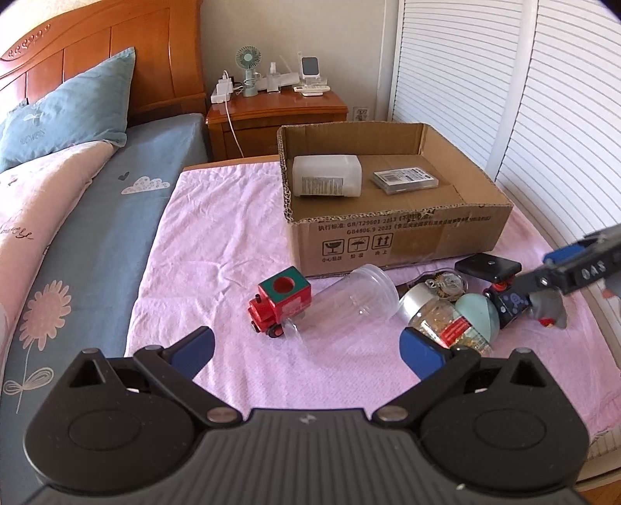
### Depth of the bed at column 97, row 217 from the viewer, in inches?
The bed at column 97, row 217 sits about 19.9 inches away.

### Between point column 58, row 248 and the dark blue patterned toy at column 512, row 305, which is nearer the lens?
The nearer one is the dark blue patterned toy at column 512, row 305.

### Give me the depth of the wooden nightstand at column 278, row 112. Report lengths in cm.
Looks like 83.5 centimetres.

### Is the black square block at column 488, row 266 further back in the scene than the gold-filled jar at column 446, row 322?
Yes

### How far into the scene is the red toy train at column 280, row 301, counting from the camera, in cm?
I'd say 21.7 centimetres.

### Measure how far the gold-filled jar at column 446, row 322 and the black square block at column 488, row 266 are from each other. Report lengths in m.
Best guess: 0.110 metres.

